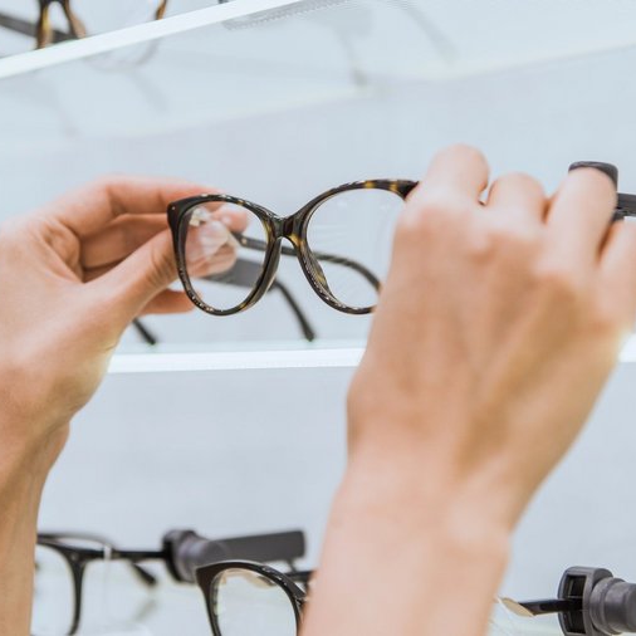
For a 60 millimetres opening, is the eyeglass lens at pixel (353, 243) narrow enough? Answer yes or no.
Answer: Yes.
What's the camera's distance to the eyeglass frame at pixel (303, 253)?
Answer: Around 633 millimetres.
